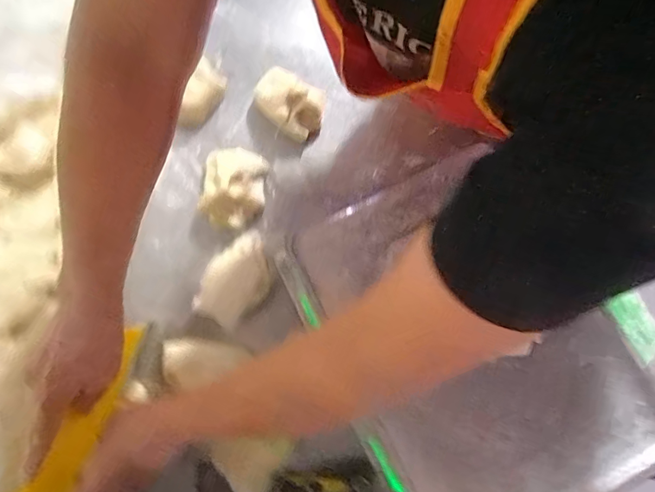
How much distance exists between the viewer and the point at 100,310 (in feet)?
1.163

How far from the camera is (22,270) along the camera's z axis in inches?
16.81

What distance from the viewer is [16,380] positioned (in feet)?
1.338

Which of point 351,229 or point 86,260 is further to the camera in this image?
point 351,229

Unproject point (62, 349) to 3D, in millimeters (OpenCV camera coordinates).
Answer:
(-215, 84, 339)

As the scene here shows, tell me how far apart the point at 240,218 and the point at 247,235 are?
0.023 m

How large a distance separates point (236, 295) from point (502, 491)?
328mm

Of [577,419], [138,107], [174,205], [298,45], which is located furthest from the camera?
[298,45]

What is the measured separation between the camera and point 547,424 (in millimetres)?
381

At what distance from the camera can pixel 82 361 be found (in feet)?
1.142

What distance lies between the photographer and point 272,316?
49.3cm

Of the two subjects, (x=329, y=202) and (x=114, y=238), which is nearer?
(x=114, y=238)

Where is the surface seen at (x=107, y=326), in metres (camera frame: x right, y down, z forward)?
(-0.189, 0.069, 0.360)

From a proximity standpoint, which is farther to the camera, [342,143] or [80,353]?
[342,143]

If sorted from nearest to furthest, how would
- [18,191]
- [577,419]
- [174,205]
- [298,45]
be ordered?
1. [577,419]
2. [18,191]
3. [174,205]
4. [298,45]

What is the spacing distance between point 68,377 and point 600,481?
458mm

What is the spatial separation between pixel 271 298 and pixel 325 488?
0.214 meters

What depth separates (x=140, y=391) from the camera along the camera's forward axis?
0.470 metres

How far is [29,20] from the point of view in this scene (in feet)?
1.685

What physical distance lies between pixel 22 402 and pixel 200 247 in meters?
0.233

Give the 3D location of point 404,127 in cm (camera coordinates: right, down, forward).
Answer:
(10.0, -15.2, 54.0)

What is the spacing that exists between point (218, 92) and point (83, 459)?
45.3cm

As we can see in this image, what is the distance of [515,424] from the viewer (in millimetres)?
382
